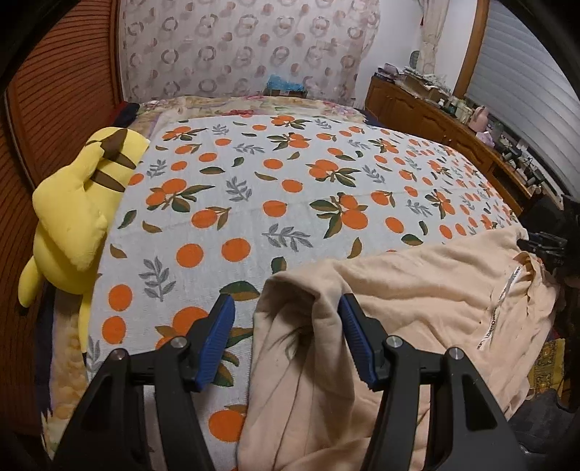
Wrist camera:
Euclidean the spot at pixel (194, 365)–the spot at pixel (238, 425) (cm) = 5.9
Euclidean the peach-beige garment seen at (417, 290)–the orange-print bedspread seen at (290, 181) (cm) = 14.9
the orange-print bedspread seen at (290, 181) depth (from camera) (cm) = 21.1
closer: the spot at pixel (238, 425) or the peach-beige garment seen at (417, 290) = spot at pixel (238, 425)
